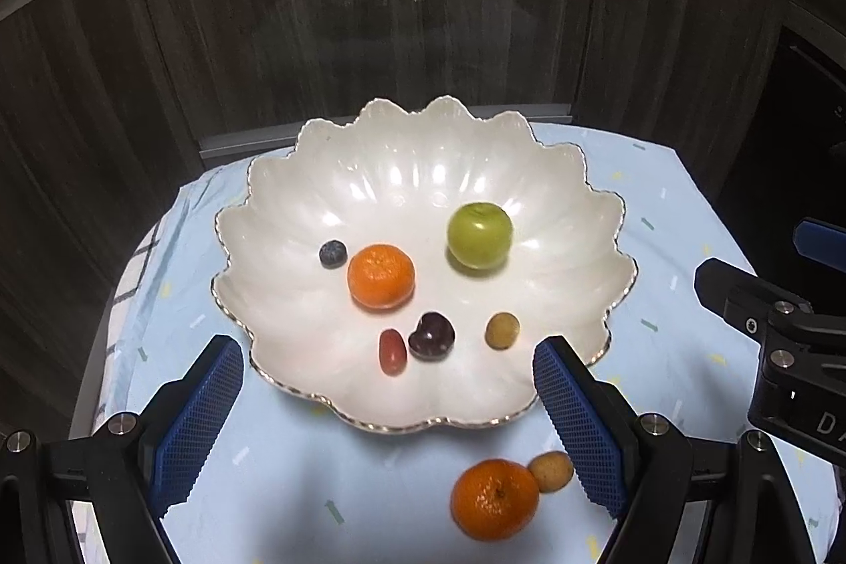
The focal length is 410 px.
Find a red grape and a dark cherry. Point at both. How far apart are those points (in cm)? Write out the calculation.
Red grape: at (390, 351), depth ≈ 24.8 cm
Dark cherry: at (432, 335), depth ≈ 24.8 cm
Gap in the image plane ≈ 2.8 cm
Depth gap = 24.8 - 24.8 = 0.0 cm
Total distance = sqrt(gap in the image plane^2 + depth gap^2) = sqrt(2.8^2 + 0.0^2) = 2.8 cm
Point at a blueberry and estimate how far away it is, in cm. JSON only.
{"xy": [332, 253], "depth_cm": 30.9}
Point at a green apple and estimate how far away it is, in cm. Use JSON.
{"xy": [479, 235], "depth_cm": 27.8}
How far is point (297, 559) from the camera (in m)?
0.17
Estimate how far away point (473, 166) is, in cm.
35.4
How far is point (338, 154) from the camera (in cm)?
35.0
